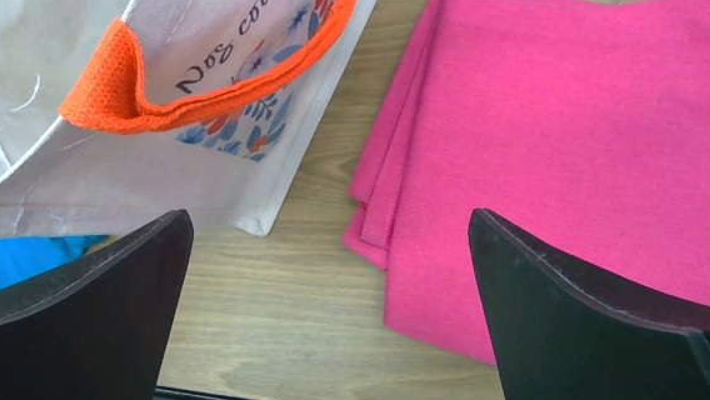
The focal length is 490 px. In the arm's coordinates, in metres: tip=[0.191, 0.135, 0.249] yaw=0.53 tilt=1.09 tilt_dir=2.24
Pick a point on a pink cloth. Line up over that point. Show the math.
Pink cloth: pixel (570, 116)
Going straight down, the gripper lands at: (412, 241)
Gap right in the picture ≈ 0.110 m
Gap up in the picture ≈ 0.081 m
Picture right, in the arm's axes = (cos(yaw), sin(yaw)) = (cos(0.53), sin(0.53)) = (0.863, 0.506)
Picture up, in the arm's axes = (-sin(yaw), cos(yaw)) = (-0.506, 0.863)
Move = gap right * picture right + gap up * picture up = 0.110 * (0.863, 0.506) + 0.081 * (-0.506, 0.863) = (0.054, 0.126) m
New position = tip + move = (0.191, 0.135) + (0.054, 0.126) = (0.245, 0.261) m
Distance to move = sqrt(0.054^2 + 0.126^2) = 0.137 m
Lined up before the move (within 0.02 m)? 0.137 >= 0.02, so no
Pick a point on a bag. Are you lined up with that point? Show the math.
Bag: pixel (191, 111)
Going straight down, the gripper lands at: (412, 241)
Gap right in the picture ≈ -0.066 m
Gap up in the picture ≈ 0.048 m
Picture right, in the arm's axes = (cos(yaw), sin(yaw)) = (cos(0.53), sin(0.53)) = (0.863, 0.506)
Picture up, in the arm's axes = (-sin(yaw), cos(yaw)) = (-0.506, 0.863)
Move = gap right * picture right + gap up * picture up = -0.066 * (0.863, 0.506) + 0.048 * (-0.506, 0.863) = (-0.081, 0.008) m
New position = tip + move = (0.191, 0.135) + (-0.081, 0.008) = (0.110, 0.143) m
Distance to move = sqrt((-0.081)^2 + 0.008^2) = 0.081 m
Lined up (within 0.02 m)? 0.081 >= 0.02, so no
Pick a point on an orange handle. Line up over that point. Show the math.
Orange handle: pixel (106, 101)
Going straight down, the gripper lands at: (412, 241)
Gap right in the picture ≈ -0.075 m
Gap up in the picture ≈ 0.042 m
Picture right, in the arm's axes = (cos(yaw), sin(yaw)) = (cos(0.53), sin(0.53)) = (0.863, 0.506)
Picture up, in the arm's axes = (-sin(yaw), cos(yaw)) = (-0.506, 0.863)
Move = gap right * picture right + gap up * picture up = -0.075 * (0.863, 0.506) + 0.042 * (-0.506, 0.863) = (-0.086, -0.002) m
New position = tip + move = (0.191, 0.135) + (-0.086, -0.002) = (0.105, 0.133) m
Distance to move = sqrt((-0.086)^2 + (-0.002)^2) = 0.086 m
Lined up before the move (within 0.02 m)? 0.086 >= 0.02, so no
